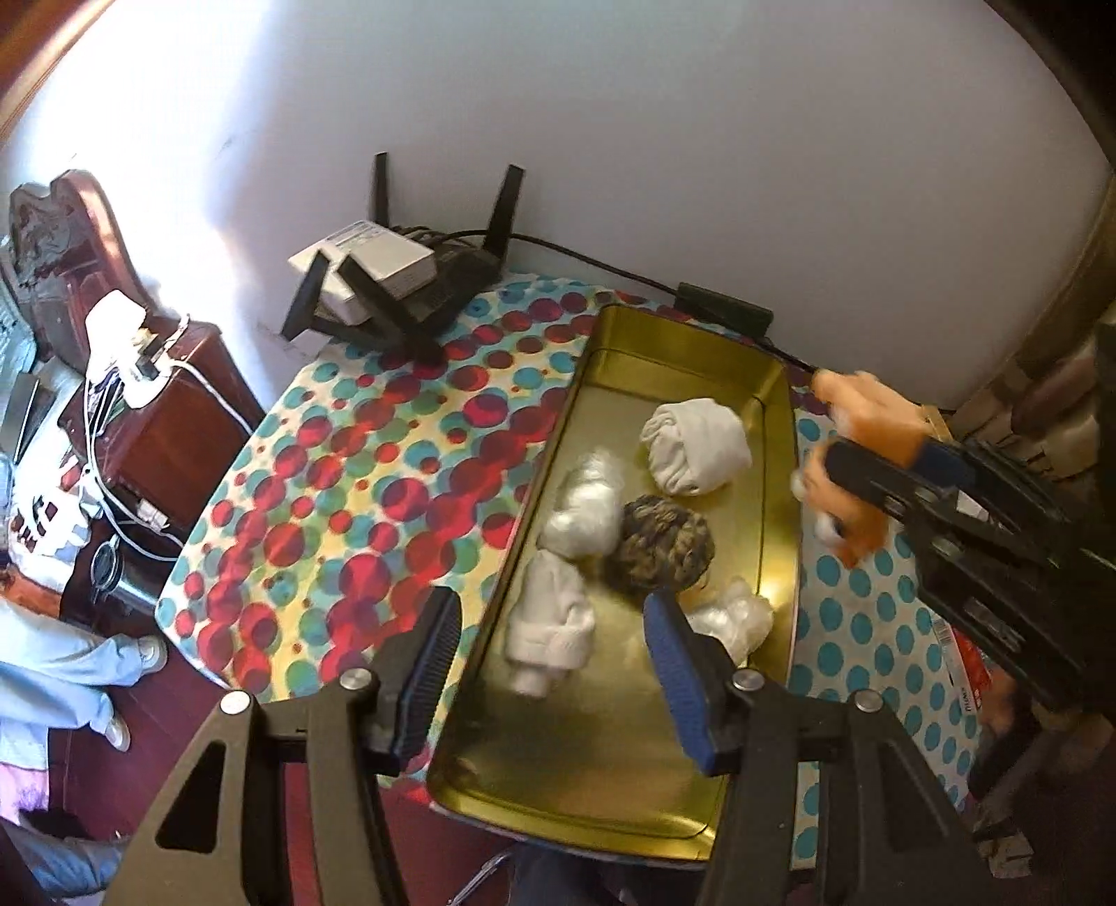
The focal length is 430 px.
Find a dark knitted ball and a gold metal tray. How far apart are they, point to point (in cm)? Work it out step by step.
Dark knitted ball: pixel (660, 548), depth: about 20.9 cm
Gold metal tray: pixel (607, 787), depth: about 18.6 cm
Difference in the image plane: about 13.4 cm
Depth difference = 20.9 - 18.6 = 2.3 cm
Straight-line distance = sqrt(difference in the image plane^2 + depth difference^2) = sqrt(13.4^2 + 2.3^2) = 13.6 cm
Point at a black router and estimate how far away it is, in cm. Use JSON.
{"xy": [418, 293], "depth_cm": 32.2}
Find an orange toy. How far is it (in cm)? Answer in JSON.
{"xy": [881, 421], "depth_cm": 11.9}
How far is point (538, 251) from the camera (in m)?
0.393
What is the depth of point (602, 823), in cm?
17.5
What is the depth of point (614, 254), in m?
0.375
